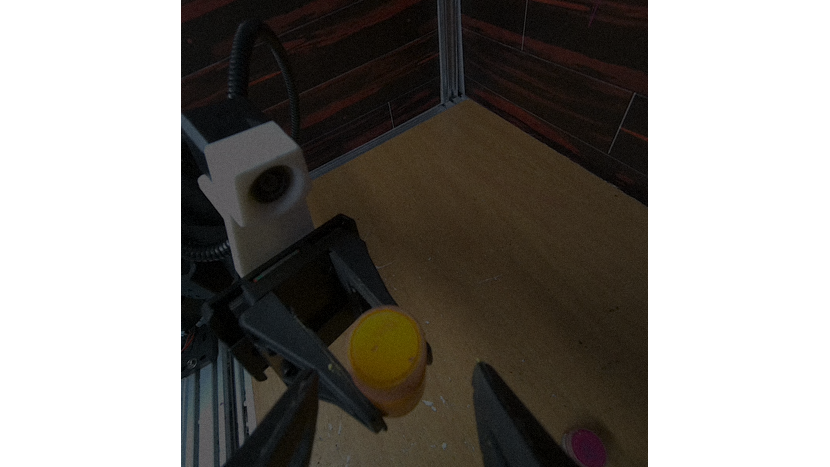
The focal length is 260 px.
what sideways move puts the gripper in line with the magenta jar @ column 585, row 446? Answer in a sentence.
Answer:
Seen from the wrist camera, the magenta jar @ column 585, row 446 is offset from the fingertips by 19.8 centimeters to the right.
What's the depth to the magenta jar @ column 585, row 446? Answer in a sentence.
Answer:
Relative to the camera, the magenta jar @ column 585, row 446 sits at a depth of 26.6 centimeters.
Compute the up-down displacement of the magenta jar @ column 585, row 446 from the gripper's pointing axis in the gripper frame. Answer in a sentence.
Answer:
According to the wrist camera, the magenta jar @ column 585, row 446 sits relative to the claw's center line at 21.4 centimeters down.
